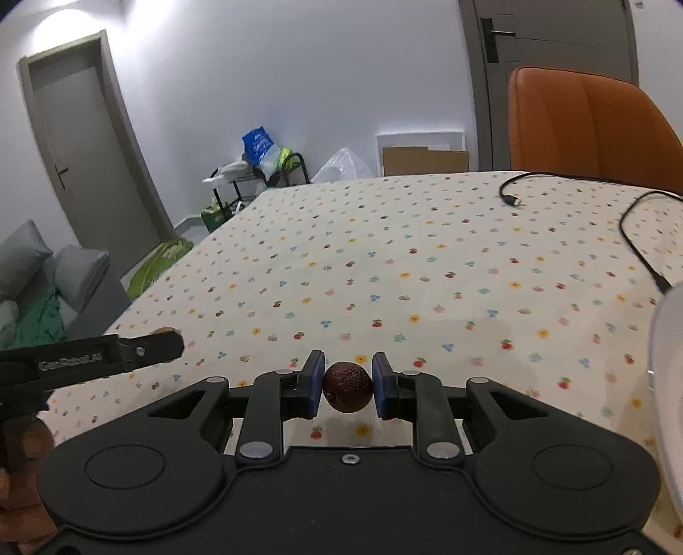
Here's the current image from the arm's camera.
What's the camera depth reading for the spot at pixel (129, 136)? Tell me briefly. Answer: 188.1cm or so.
How far away from the viewer does the spot at pixel (579, 488) sit? Tell me briefly. Answer: It's 3.7cm away.
What distance separates the spot at pixel (494, 239) from the camera? Tell me briefly. Answer: Its depth is about 26.9cm.
From where this photo was taken, how far away is the spot at pixel (228, 246)? Tell me briefly. Answer: The depth is 37.2cm.
Distance between the spot at pixel (447, 99) and the spot at pixel (579, 488) please
Tell me briefly. Answer: It comes to 163.5cm.
Check whether the spot at pixel (447, 99) lies at a greater depth than the spot at pixel (484, 36). Reply YES or NO. Answer: YES
How far back from the lens is the spot at pixel (157, 130)? Tell me briefly. Answer: Maybe 200.9cm.
